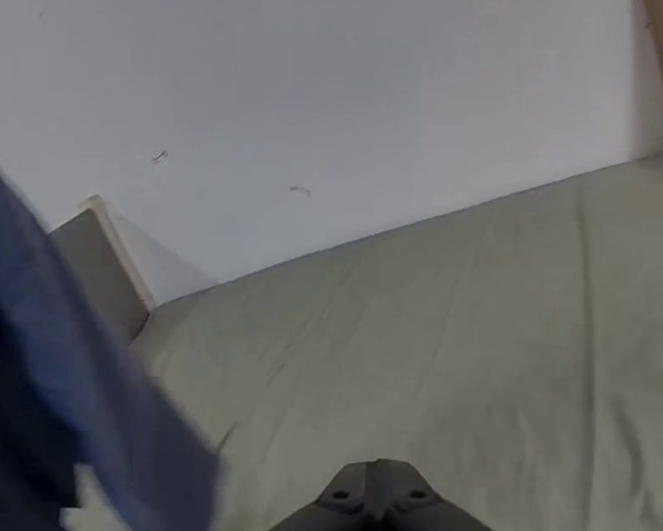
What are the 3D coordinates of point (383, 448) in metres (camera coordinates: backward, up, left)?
(-0.533, -0.212, -0.058)

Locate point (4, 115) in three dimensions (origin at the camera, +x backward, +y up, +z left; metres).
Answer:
(-1.287, 0.472, 1.052)

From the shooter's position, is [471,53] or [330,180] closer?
[471,53]

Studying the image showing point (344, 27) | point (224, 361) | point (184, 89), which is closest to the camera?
point (224, 361)

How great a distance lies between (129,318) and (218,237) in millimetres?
348

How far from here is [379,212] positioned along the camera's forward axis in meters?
1.193

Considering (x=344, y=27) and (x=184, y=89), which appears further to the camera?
(x=184, y=89)

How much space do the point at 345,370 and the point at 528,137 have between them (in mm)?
707

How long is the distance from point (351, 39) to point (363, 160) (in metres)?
0.287

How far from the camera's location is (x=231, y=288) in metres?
1.264

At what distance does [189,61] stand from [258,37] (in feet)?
0.631

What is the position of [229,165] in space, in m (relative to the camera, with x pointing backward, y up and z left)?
(-1.216, 0.257, 0.265)

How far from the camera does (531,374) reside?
21.16 inches

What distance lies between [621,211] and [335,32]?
0.723m

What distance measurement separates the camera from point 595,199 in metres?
0.879

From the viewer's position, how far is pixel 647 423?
398mm

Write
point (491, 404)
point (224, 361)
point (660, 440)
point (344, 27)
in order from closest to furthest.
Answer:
point (660, 440)
point (491, 404)
point (224, 361)
point (344, 27)

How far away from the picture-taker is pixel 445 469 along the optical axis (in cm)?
46.9

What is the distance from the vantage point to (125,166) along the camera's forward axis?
127.7cm

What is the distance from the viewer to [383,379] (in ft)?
2.158

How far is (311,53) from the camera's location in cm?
105.5

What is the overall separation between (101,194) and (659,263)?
1388 mm

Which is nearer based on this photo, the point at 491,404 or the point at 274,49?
the point at 491,404
